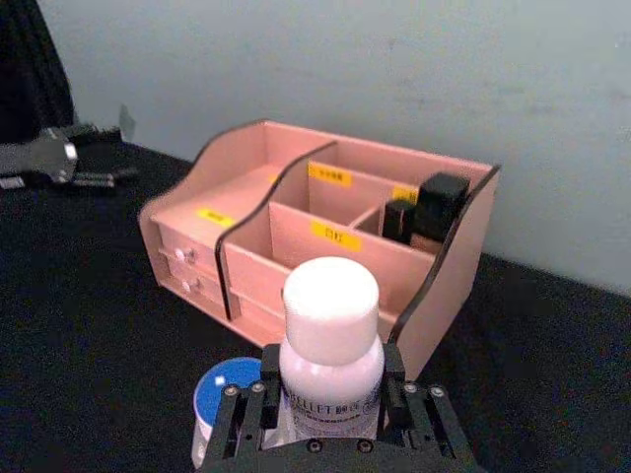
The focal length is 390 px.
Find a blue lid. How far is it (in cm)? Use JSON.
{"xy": [240, 371], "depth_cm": 25.5}
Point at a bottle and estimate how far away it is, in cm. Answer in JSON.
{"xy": [331, 349], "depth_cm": 12.7}
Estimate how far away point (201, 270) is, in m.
0.37
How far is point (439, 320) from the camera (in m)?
0.31
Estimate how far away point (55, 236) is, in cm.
51.4
